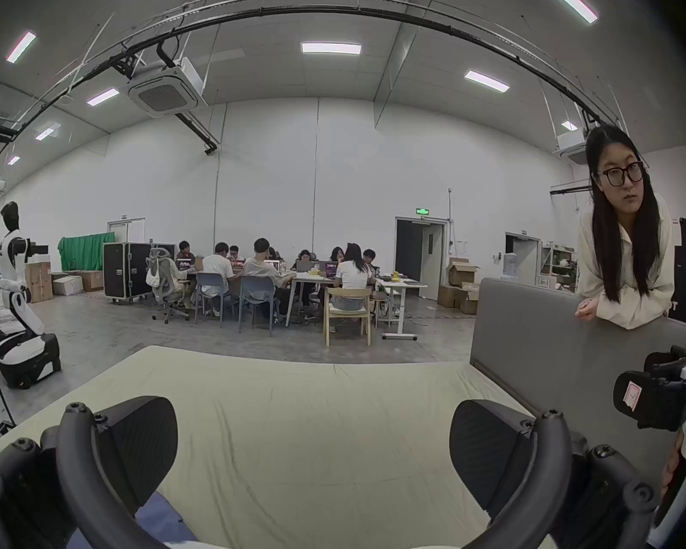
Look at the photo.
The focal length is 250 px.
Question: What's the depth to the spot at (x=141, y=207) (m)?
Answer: 4.62 m

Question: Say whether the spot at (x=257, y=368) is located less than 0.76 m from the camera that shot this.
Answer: No

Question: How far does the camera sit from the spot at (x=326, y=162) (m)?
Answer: 5.00 m

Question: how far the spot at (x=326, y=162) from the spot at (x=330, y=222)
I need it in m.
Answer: 1.34 m

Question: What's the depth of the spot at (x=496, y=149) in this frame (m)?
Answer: 5.10 m

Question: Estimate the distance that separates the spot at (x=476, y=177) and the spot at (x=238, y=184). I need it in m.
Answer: 5.61 m

